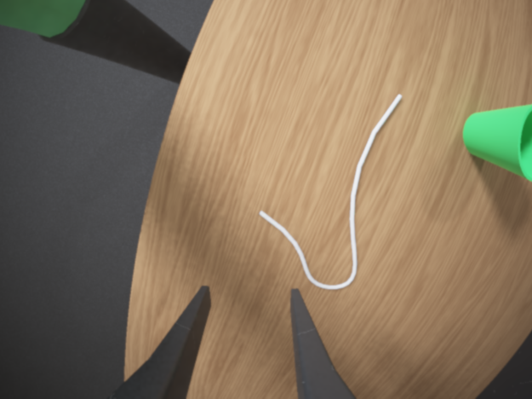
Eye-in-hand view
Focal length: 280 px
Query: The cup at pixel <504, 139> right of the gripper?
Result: yes
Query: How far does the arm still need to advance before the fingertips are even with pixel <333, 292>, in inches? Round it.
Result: 5 inches more.
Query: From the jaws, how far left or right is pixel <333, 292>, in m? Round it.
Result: Roughly 0.08 meters to the right for pixel <333, 292>.
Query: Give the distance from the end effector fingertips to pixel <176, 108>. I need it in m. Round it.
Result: 0.18 meters away.
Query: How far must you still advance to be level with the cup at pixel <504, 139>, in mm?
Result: Approx. 66 millimeters.
